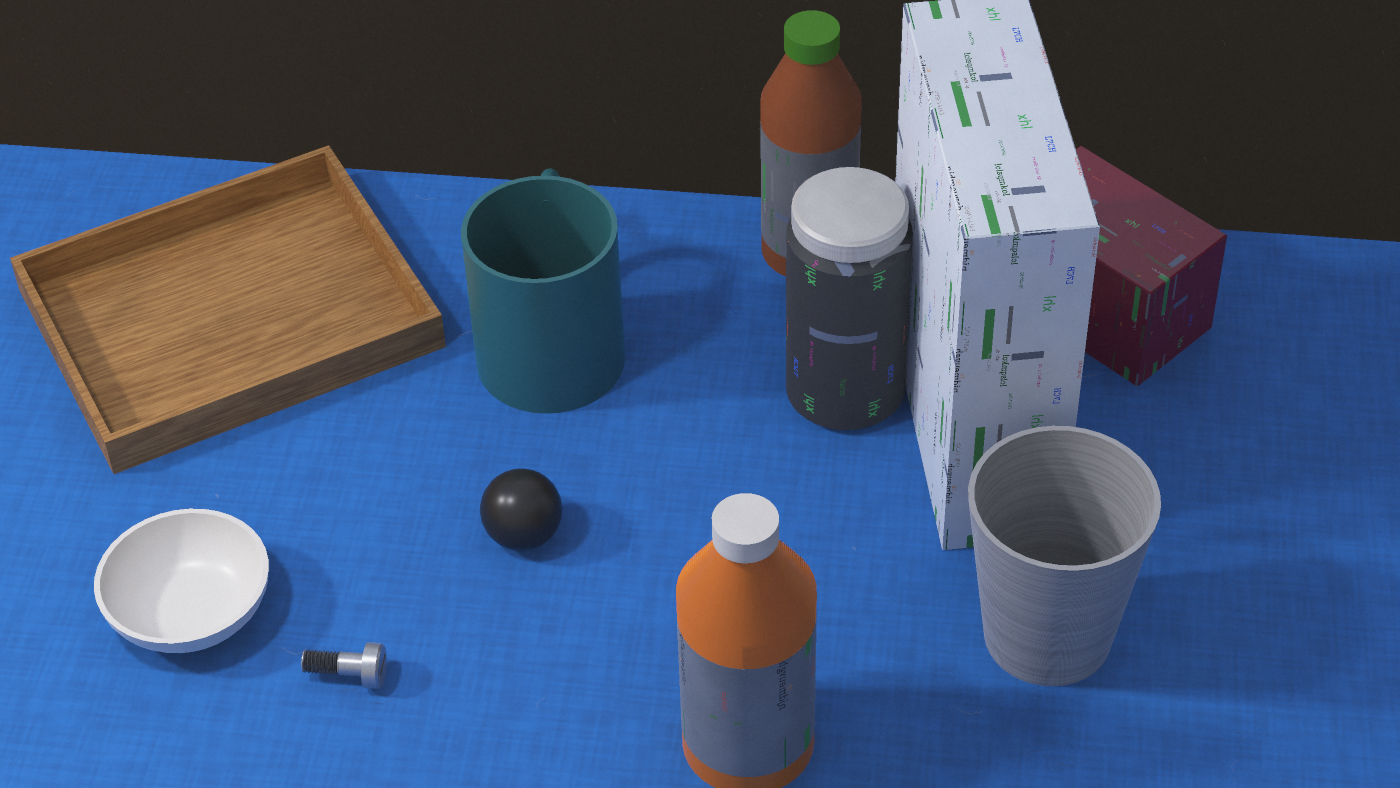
Prompt: what depth is the box at (988, 241) at
[centimetres] A rough figure will do.
Response: Around 122 centimetres

Prompt: what depth is the spot at pixel (507, 603) at
[centimetres] A rough figure will do.
Response: Around 136 centimetres

Prompt: what depth is the jar at (847, 298) at
[centimetres] A rough figure will do.
Response: Around 136 centimetres

Prompt: what depth is the spot at pixel (1009, 644) at
[centimetres] A rough figure will do.
Response: Around 130 centimetres

Prompt: what depth is the mug at (545, 319) at
[centimetres] A rough figure will do.
Response: Around 140 centimetres

Prompt: what depth is the spot at pixel (891, 134) at
[centimetres] A rough figure will do.
Response: Around 199 centimetres

